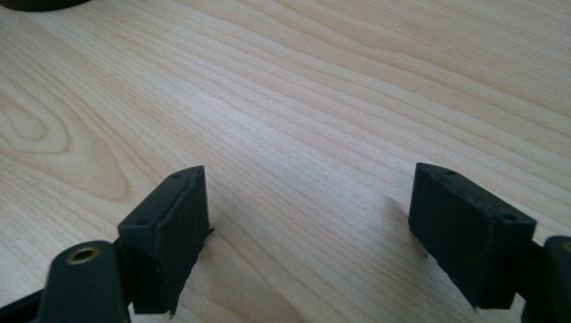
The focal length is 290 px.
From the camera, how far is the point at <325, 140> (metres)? Maybe 0.123 metres.
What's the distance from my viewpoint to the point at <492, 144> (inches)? It's about 4.8 inches away.
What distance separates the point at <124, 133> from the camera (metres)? The depth is 0.125 metres.
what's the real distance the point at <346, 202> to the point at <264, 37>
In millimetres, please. Straight line: 96 millimetres.
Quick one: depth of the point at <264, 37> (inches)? The depth is 6.0 inches.
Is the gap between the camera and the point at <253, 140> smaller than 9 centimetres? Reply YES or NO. NO
